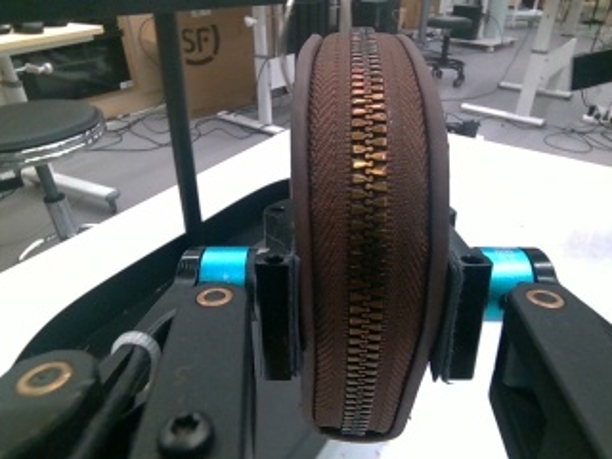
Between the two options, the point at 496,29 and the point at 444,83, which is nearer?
the point at 444,83

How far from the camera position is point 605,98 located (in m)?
2.544

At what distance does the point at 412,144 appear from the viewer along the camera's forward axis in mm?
71

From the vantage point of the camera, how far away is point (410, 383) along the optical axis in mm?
84

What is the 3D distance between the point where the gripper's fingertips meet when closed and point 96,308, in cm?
19.3

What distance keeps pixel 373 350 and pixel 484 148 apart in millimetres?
477

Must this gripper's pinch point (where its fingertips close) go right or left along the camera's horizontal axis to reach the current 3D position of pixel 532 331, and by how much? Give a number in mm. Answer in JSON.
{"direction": "right", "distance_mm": 22}

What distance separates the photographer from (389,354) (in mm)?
80

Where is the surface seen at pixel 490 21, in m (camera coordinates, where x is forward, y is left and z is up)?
(3.622, -1.646, 1.850)

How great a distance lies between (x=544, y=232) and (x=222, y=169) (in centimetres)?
32.4

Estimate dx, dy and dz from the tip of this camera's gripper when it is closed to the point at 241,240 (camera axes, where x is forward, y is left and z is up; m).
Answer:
(0.215, 0.063, -0.001)

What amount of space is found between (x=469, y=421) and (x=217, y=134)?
2265 millimetres

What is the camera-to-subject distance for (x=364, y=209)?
7.0 centimetres

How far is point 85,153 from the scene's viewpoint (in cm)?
207.7

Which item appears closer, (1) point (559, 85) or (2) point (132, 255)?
(2) point (132, 255)

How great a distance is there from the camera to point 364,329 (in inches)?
3.05

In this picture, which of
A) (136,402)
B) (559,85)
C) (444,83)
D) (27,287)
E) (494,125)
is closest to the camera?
(136,402)

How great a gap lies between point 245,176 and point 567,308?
0.396m

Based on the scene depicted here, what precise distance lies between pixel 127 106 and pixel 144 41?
0.387 m

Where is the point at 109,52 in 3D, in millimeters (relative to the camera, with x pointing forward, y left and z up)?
(2363, 1103, 998)

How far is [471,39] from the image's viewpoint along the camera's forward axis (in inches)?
144.84

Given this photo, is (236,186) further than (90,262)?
Yes

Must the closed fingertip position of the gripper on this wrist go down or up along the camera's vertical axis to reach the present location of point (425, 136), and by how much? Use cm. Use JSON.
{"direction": "up", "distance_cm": 2.4}

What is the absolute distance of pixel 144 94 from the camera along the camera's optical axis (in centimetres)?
254.4

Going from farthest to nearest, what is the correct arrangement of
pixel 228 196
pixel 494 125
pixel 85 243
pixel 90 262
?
pixel 494 125, pixel 228 196, pixel 85 243, pixel 90 262

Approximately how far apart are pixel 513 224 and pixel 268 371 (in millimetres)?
329

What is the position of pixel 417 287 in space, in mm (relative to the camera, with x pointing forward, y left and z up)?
(73, -20, -10)
